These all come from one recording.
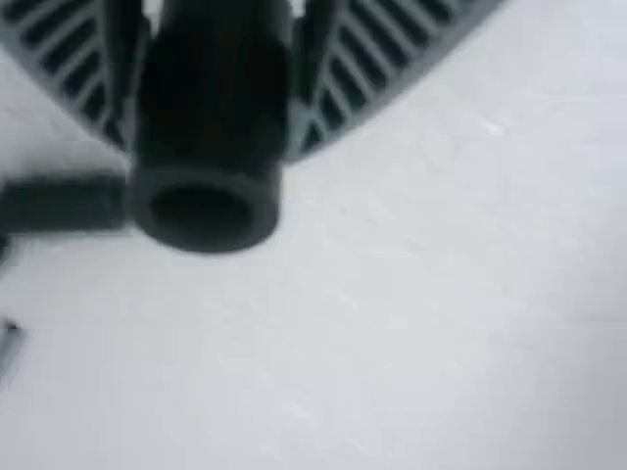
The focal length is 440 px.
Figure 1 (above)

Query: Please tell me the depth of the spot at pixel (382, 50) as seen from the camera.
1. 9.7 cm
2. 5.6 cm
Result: 2
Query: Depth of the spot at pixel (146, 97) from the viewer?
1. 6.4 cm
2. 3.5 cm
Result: 1
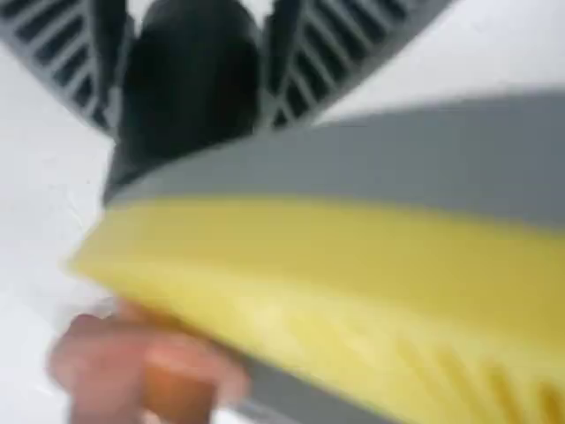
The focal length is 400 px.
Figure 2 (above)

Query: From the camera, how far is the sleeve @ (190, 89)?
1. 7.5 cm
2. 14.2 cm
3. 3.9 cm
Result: 1
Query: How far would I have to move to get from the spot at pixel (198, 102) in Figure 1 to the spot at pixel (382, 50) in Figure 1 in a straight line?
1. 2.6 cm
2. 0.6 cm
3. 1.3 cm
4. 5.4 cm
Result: 1
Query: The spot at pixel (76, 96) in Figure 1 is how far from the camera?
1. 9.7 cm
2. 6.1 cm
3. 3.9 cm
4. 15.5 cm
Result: 2
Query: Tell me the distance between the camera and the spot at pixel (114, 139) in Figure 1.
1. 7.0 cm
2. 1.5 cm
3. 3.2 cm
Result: 1
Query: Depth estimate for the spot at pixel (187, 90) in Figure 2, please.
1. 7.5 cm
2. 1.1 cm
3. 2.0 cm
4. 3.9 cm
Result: 1
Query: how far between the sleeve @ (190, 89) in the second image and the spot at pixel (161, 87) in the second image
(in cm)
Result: 0.6 cm
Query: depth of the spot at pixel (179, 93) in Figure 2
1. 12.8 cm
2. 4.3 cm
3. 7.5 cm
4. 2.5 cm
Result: 3
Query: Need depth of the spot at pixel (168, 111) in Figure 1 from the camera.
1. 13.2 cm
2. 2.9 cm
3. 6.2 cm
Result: 3
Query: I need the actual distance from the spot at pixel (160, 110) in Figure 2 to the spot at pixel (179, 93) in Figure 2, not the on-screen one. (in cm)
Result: 0.5 cm
